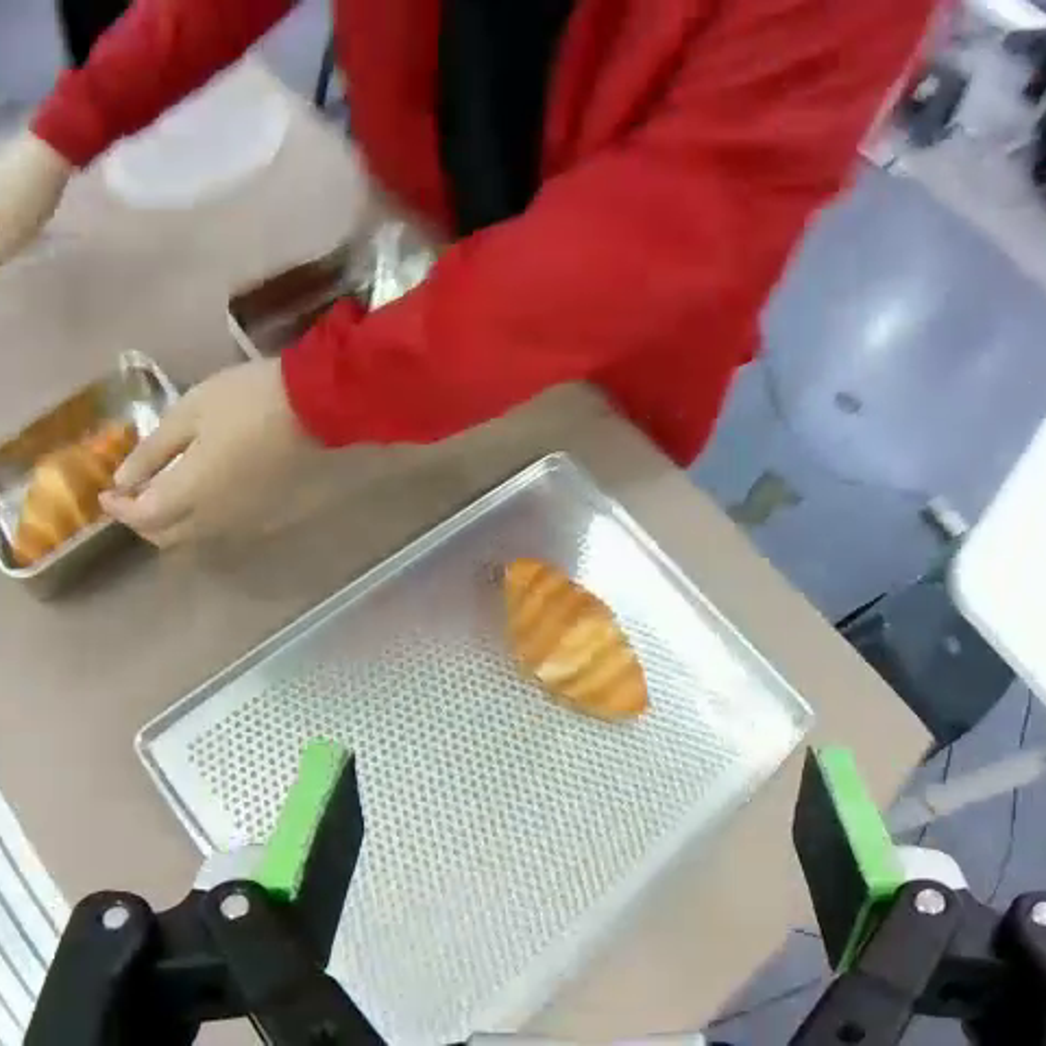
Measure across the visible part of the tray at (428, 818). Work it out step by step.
Real size ≈ 30.5 cm
Edge pixels: (333, 597), (632, 906)
Size in pixels = √((632 - 333)² + (906 - 597)²) = 430 px
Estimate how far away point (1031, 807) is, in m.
1.62
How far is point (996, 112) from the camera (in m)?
3.68
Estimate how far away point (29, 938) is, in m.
0.48
